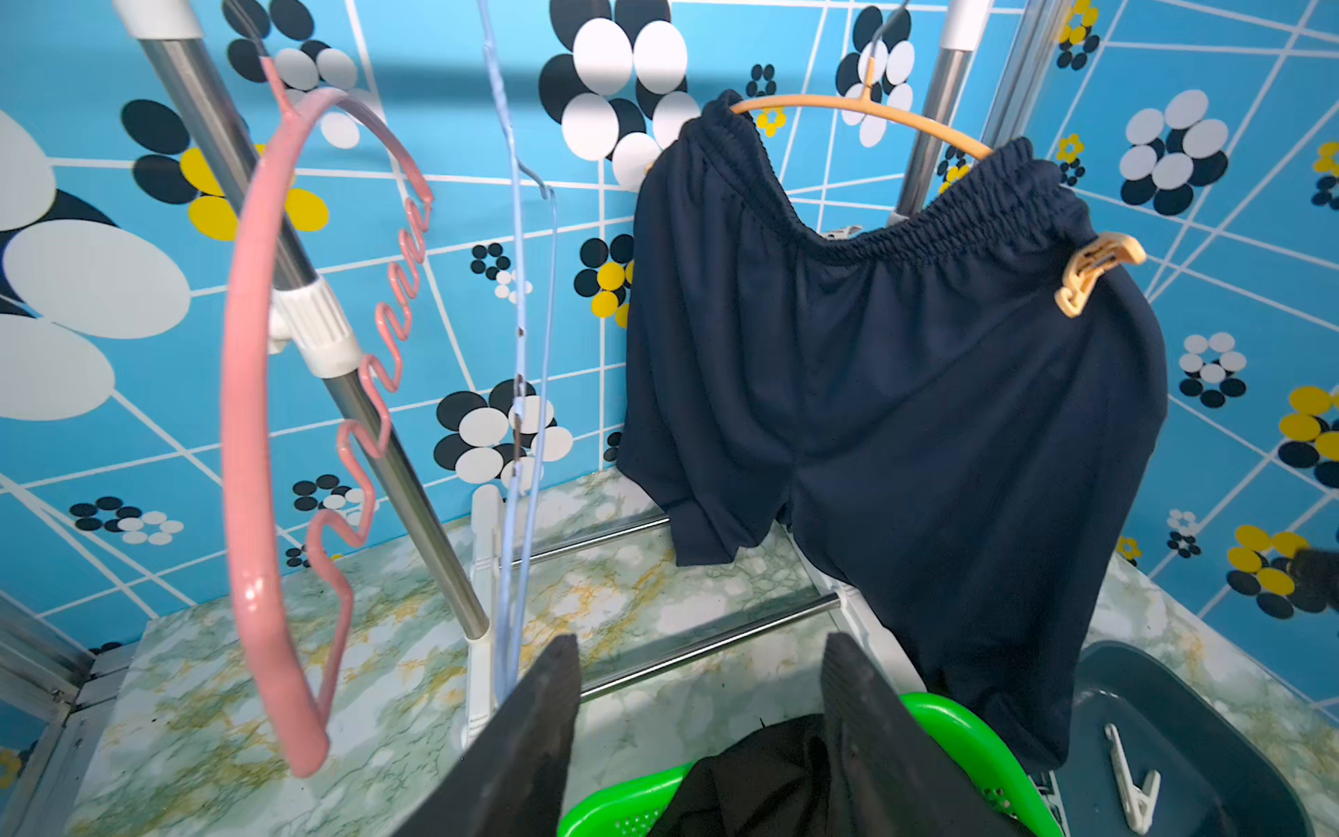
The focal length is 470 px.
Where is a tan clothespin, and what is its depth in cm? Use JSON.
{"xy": [1113, 251], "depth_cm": 23.0}
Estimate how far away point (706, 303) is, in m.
0.414
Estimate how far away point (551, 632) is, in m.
0.529
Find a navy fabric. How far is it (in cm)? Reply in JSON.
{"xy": [872, 388], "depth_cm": 34.9}
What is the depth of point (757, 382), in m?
0.431
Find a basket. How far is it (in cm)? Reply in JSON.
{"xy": [621, 812], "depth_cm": 34.6}
